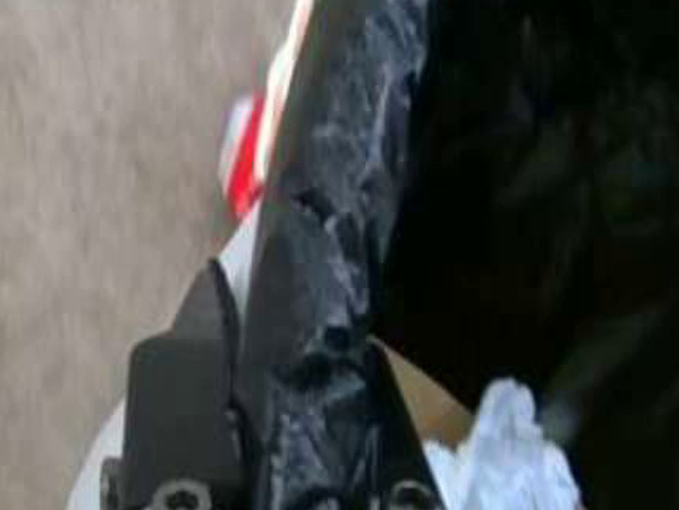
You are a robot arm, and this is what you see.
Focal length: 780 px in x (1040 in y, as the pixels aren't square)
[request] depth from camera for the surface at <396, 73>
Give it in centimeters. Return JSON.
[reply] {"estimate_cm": 12.4}
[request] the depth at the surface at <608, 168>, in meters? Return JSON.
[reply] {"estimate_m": 0.209}
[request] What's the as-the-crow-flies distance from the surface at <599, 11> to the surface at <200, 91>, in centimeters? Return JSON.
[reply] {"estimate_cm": 45.9}
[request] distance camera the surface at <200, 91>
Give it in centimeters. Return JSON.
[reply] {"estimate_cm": 61.5}
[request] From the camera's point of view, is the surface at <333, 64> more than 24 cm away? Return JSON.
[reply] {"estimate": false}
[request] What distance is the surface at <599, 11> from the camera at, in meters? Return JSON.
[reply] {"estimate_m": 0.192}
